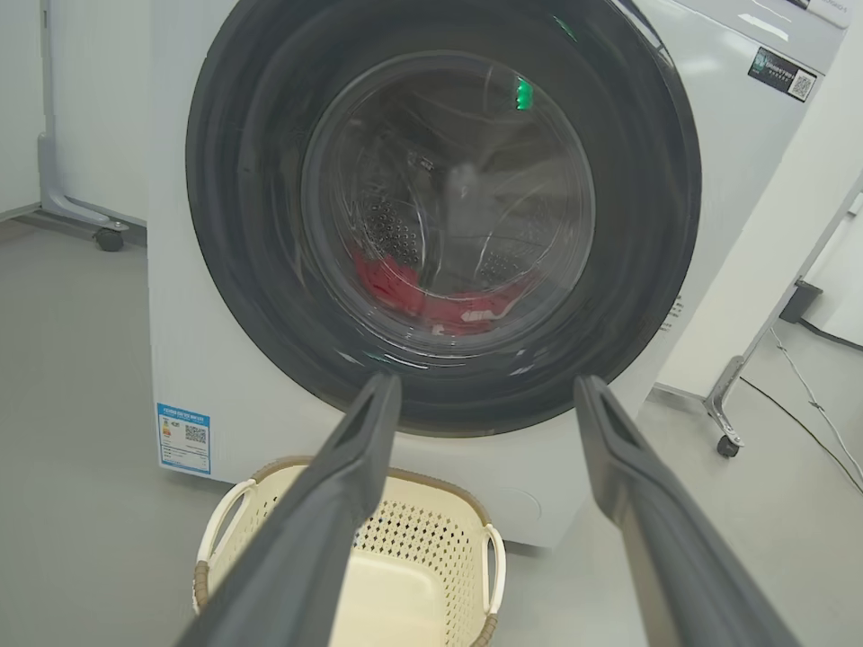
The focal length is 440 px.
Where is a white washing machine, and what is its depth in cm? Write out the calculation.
Location: (460, 173)
Endpoints: (150, 272), (716, 272)
Apparent span = 716 − 150 = 566 px
Actual span ≈ 56.9 cm
Distance from the camera = focal length × actual span ÷ apparent span = 440 × 56.9 ÷ 566 = 44.2 cm
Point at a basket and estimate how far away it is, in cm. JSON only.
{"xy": [416, 598], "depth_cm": 52.9}
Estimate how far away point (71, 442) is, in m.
0.531
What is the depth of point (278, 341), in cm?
43.7
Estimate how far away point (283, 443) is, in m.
0.522
